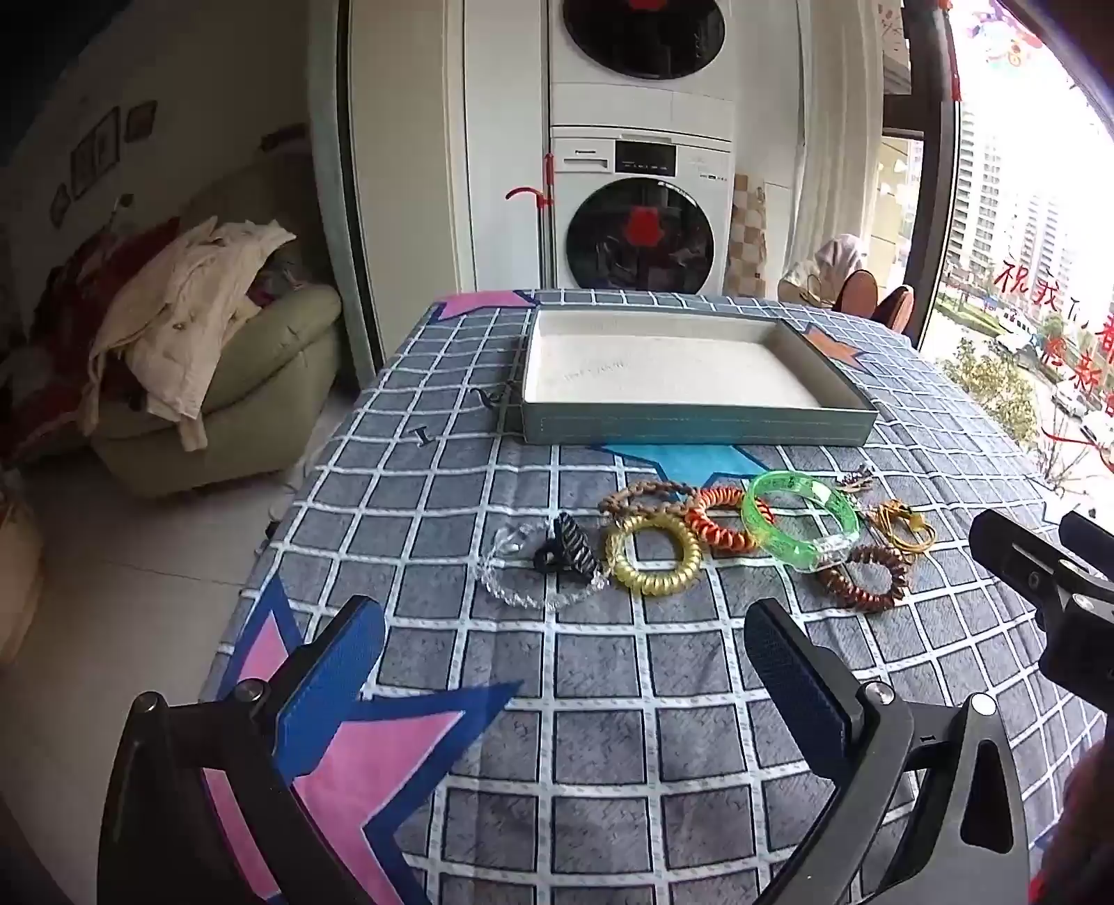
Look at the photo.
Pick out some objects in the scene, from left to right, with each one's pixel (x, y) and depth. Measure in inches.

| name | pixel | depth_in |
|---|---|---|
| green armchair | [271, 382] | 32.6 |
| clear bead bracelet | [507, 541] | 9.3 |
| black hair claw clip | [569, 548] | 8.3 |
| shallow rectangular box | [593, 374] | 15.0 |
| brown braided bracelet | [617, 504] | 9.2 |
| white washing machine | [633, 209] | 45.8 |
| gold coil hair tie | [649, 584] | 8.1 |
| brown braided bracelet | [716, 536] | 8.7 |
| green transparent bracelet | [803, 556] | 7.6 |
| brown braided bracelet | [839, 585] | 7.6 |
| gold coil hair tie | [883, 517] | 9.1 |

